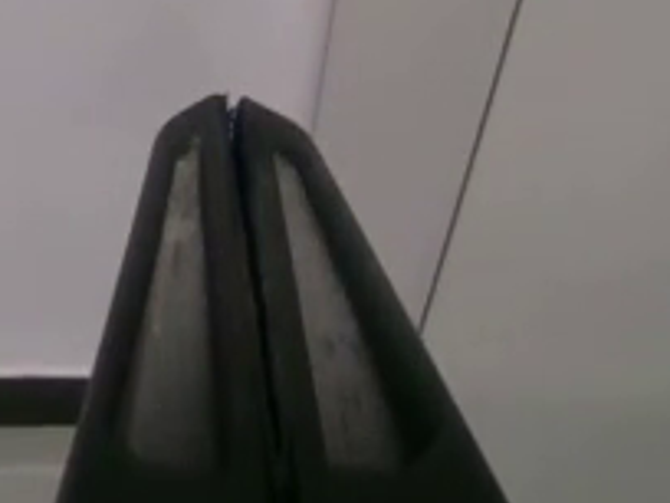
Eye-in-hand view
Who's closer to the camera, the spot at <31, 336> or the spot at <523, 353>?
The spot at <523, 353>.

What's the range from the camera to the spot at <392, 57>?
71.9 centimetres.

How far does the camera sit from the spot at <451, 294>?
65.0 centimetres.

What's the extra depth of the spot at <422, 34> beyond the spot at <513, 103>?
9.9 centimetres.

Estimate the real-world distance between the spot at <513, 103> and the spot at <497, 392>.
24.9 centimetres.

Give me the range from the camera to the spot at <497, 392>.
73.9 centimetres.

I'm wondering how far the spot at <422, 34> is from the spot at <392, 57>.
6.8 centimetres.

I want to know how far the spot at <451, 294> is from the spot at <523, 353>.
8.8 centimetres.

